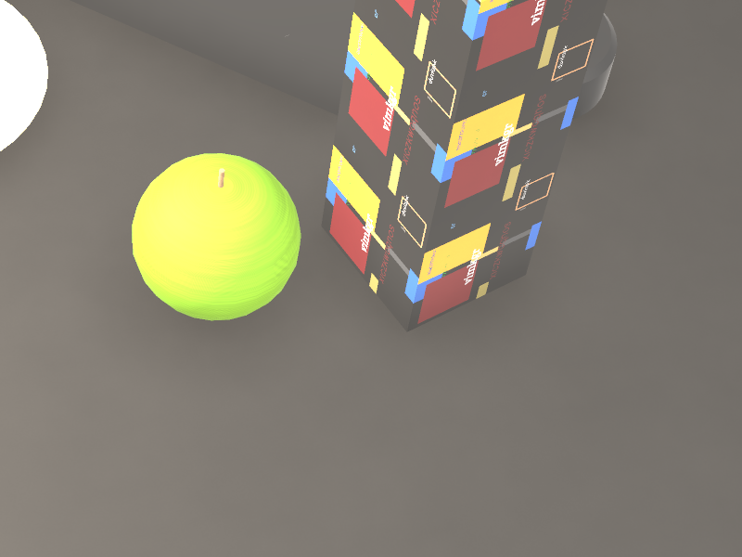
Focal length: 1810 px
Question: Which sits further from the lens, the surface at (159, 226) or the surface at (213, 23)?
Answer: The surface at (213, 23)

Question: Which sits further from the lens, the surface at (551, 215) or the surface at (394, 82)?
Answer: The surface at (551, 215)

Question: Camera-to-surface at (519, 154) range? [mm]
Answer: Roughly 797 mm

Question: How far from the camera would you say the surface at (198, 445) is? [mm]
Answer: Roughly 805 mm

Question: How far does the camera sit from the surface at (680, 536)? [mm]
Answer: Roughly 805 mm

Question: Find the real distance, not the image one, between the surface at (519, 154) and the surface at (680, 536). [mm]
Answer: Roughly 184 mm

